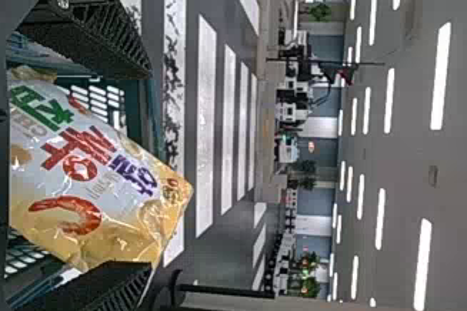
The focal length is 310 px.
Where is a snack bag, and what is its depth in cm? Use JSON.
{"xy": [99, 197], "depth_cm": 27.6}
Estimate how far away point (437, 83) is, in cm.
383.0
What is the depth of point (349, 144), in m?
11.18
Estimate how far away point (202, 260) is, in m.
3.46
